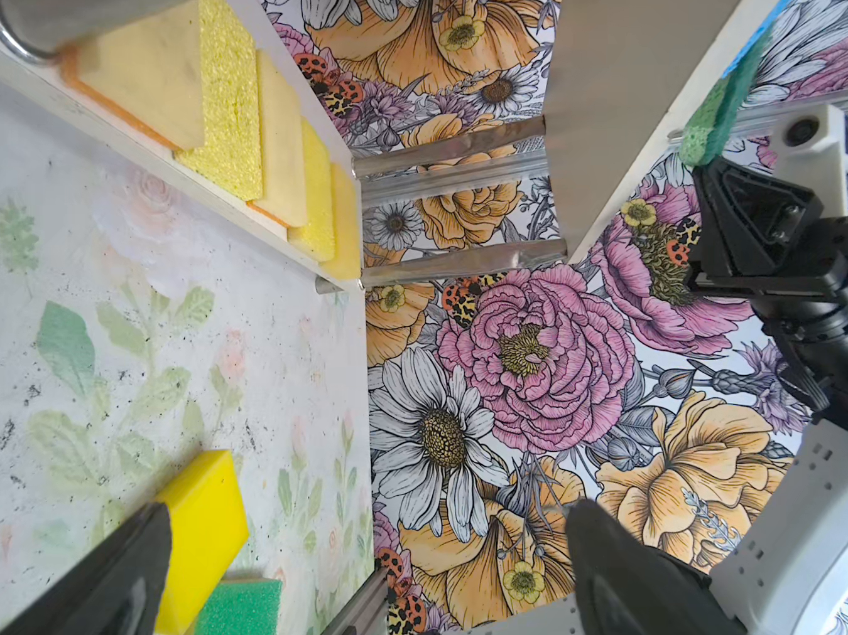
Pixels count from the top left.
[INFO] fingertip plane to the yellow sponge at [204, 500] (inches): 5.4
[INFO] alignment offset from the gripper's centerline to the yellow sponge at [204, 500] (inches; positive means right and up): -4.6, -6.6
